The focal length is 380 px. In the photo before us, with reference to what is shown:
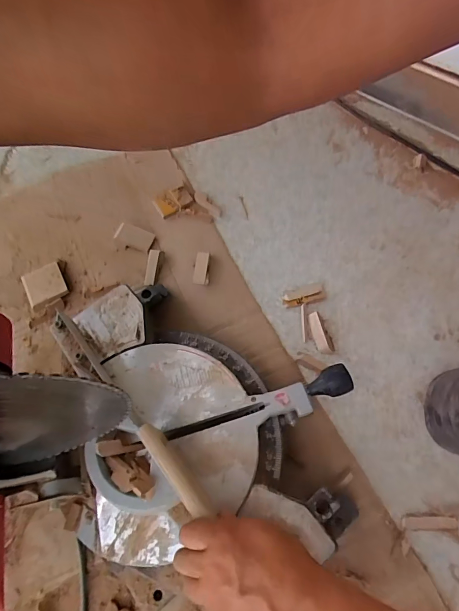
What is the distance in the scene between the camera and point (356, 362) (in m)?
0.58

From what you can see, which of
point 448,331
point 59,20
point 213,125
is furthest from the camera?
point 448,331

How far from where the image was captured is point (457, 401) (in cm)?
48.7

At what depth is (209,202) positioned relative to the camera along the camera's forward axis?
72.6cm

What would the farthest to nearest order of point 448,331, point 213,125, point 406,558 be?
1. point 448,331
2. point 406,558
3. point 213,125

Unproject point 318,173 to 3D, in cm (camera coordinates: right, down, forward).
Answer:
(17.4, -25.9, 74.1)

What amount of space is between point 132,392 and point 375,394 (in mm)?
348

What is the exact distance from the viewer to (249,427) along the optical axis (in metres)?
0.47

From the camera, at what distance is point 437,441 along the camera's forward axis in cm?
50.1

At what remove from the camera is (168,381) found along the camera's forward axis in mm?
504

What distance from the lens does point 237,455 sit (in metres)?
0.46

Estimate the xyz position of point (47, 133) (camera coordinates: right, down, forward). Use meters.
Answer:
(-0.099, -0.094, 0.206)

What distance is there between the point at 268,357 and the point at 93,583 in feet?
1.23

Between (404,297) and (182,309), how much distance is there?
36.8 centimetres

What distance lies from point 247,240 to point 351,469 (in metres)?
0.41

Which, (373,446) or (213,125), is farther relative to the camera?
(373,446)

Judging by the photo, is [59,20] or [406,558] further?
[406,558]

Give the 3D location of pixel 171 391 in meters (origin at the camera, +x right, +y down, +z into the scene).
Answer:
(-0.077, 0.113, 0.498)

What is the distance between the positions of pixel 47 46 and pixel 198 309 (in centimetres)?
47.7

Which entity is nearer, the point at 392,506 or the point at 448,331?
the point at 392,506

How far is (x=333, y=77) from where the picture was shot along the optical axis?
0.22 m

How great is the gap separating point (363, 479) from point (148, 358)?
0.33 metres

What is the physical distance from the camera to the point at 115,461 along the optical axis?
0.45m
